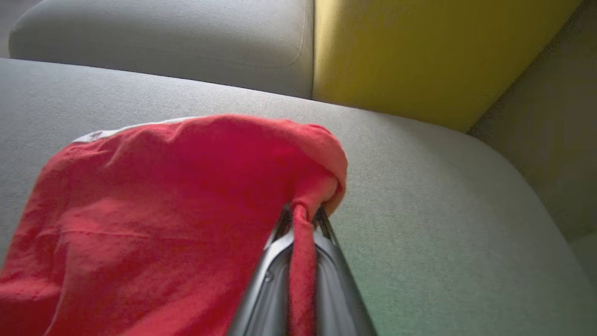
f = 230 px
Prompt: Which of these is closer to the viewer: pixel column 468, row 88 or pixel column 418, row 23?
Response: pixel column 418, row 23

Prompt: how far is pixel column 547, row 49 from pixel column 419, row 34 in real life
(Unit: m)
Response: 0.187 metres

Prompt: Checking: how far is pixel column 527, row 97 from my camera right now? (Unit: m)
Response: 0.336 metres

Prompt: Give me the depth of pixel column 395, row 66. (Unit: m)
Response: 0.351 metres

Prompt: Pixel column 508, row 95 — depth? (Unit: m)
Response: 0.362 metres

